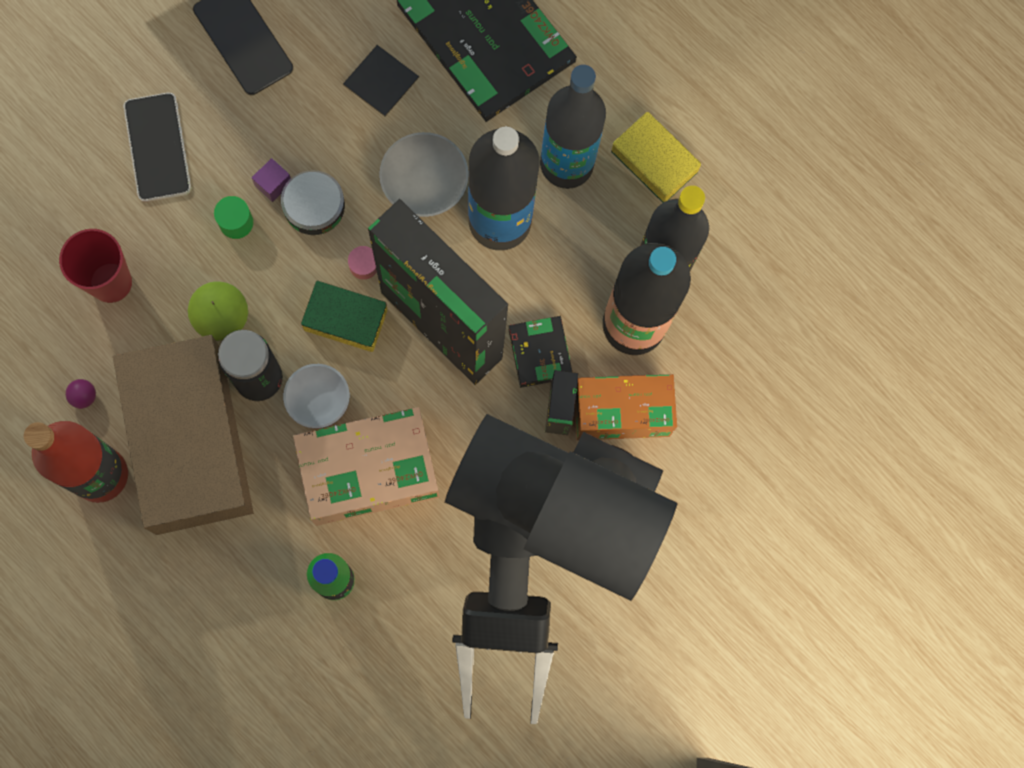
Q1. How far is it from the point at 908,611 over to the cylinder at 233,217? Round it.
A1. Approximately 1.0 m.

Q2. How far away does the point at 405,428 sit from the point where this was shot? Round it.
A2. About 2.0 m from the camera.

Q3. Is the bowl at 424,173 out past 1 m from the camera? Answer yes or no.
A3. Yes

